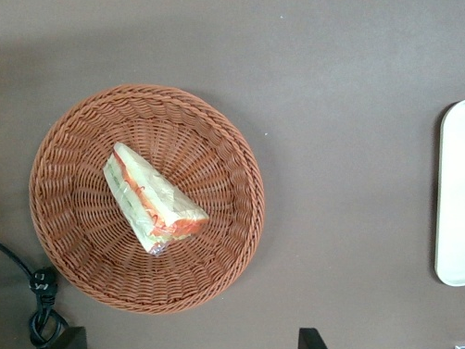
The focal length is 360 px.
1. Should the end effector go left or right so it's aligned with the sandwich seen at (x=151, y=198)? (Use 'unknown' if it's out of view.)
Left.
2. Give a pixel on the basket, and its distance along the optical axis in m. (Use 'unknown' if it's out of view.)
(x=71, y=243), 0.481 m
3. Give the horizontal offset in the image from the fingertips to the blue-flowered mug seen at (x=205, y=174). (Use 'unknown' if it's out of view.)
unknown
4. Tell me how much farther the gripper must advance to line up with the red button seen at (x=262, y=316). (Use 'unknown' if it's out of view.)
unknown
